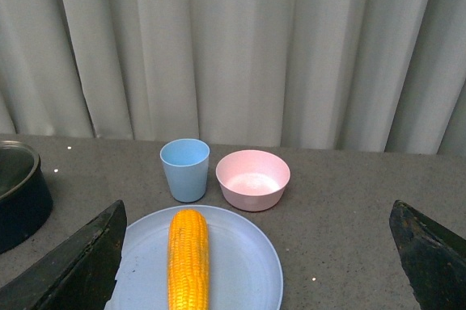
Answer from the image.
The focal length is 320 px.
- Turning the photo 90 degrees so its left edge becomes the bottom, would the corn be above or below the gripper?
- below
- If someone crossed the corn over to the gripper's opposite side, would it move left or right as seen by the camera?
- right
